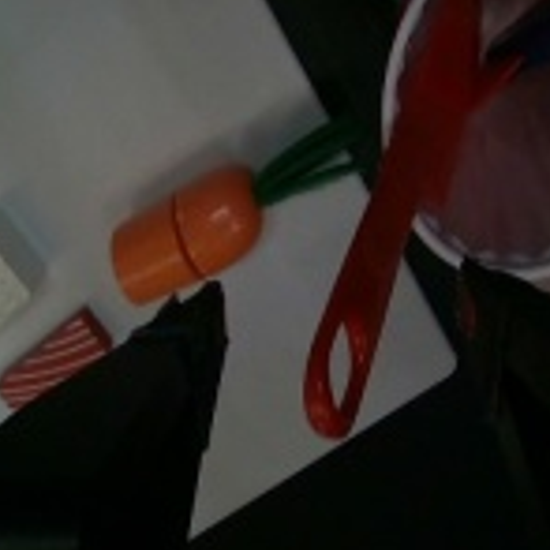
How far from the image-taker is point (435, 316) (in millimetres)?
358

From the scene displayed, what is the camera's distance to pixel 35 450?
81 millimetres

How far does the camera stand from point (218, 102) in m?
0.304

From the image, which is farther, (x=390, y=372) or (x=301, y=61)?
(x=390, y=372)

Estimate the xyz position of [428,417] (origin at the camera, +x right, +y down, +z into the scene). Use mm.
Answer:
(102, 71, 389)

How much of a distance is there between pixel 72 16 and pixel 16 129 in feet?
0.191

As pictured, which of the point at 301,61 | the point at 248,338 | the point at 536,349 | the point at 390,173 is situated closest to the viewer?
the point at 536,349

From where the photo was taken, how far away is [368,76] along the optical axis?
0.299 meters

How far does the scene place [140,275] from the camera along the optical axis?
1.001 feet

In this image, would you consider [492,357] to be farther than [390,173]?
No

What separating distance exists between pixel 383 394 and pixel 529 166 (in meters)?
0.172

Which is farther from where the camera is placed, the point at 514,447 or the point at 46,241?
the point at 46,241

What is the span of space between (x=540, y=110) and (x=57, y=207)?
9.97 inches

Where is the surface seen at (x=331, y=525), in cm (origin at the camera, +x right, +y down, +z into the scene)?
(4.1, 13.6, 43.3)

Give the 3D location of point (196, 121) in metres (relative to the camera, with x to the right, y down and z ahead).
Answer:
(-0.041, -0.060, 0.309)

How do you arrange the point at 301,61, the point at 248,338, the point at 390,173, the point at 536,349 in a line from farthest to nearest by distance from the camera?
the point at 248,338
the point at 301,61
the point at 390,173
the point at 536,349

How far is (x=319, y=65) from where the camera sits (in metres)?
0.298

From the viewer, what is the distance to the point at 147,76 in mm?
301

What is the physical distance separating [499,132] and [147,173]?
18.2 centimetres

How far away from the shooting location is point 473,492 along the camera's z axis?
0.413 m

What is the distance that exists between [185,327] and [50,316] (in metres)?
0.271

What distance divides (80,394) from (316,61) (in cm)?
23.0

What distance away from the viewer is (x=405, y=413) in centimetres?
38.9
